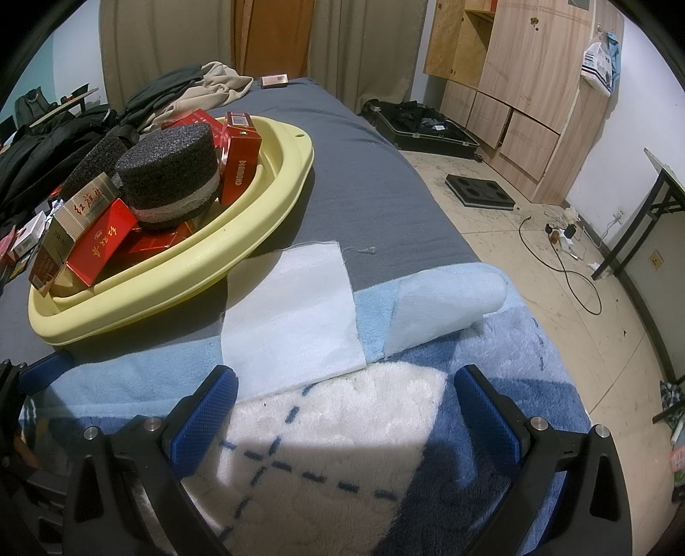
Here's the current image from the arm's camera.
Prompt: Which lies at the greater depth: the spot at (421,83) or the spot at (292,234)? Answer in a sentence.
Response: I think the spot at (421,83).

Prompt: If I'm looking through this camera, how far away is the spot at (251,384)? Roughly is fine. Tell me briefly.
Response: 0.12 m from the camera.

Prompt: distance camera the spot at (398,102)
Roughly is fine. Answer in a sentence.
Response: I'd estimate 1.88 m.

